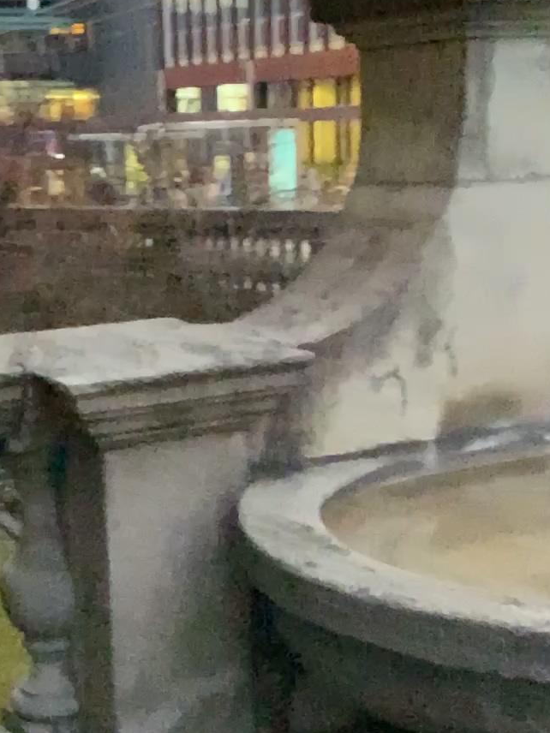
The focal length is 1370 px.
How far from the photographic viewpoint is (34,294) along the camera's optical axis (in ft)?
9.75

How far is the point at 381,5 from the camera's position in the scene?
3030mm

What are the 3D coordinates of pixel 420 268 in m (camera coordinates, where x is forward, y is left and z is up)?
(2.99, -0.31, 0.21)

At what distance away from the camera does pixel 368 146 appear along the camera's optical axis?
10.2ft

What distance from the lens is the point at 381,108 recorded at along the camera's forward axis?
3086 mm

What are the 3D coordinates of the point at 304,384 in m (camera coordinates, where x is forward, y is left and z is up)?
(2.81, -0.06, -0.04)

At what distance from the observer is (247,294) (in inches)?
119

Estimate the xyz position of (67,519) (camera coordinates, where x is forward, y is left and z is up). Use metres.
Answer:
(2.80, 0.43, -0.32)

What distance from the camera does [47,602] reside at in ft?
9.36

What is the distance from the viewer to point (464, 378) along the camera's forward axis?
307 cm

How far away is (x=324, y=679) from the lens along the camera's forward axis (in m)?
2.38

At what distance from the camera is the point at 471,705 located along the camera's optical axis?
211cm
